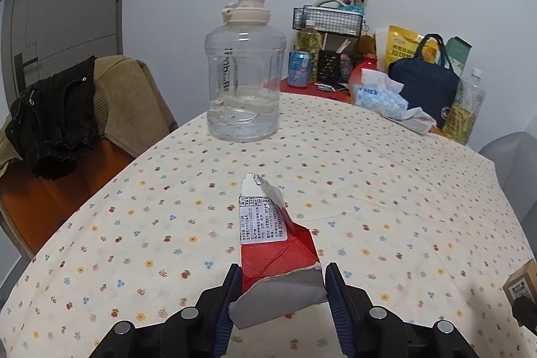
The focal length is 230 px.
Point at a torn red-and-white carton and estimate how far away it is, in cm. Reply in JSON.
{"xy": [281, 266], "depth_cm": 12.8}
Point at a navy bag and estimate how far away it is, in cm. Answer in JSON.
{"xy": [429, 84], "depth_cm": 50.1}
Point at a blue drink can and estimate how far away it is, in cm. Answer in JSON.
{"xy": [300, 60], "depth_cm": 57.9}
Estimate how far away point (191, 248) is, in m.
0.20
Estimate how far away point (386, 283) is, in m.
0.19
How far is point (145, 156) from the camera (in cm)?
29.2
